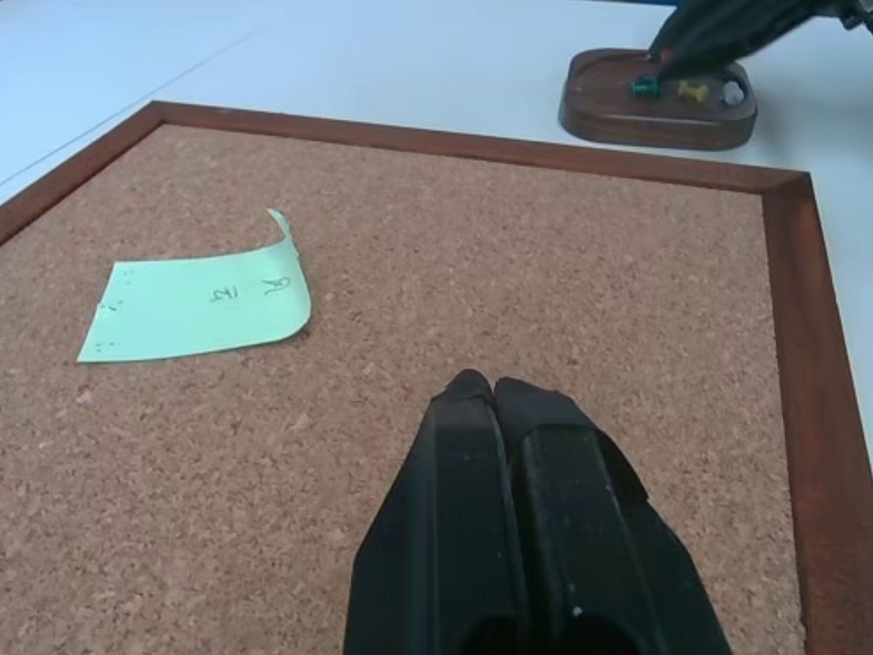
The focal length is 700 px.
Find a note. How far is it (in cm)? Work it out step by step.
Pixel: (205, 295)
Opposite edges: (86, 339), (303, 265)
Size in the image = √((303 - 86)² + (339 - 265)²) = 229 px
Real size ≈ 6.8 cm
Distance = focal length × real size / size in the image = 700 × 6.8 / 229 = 20.8 cm
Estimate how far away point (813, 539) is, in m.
0.15
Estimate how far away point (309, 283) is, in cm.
22.3
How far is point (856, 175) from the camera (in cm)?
28.8
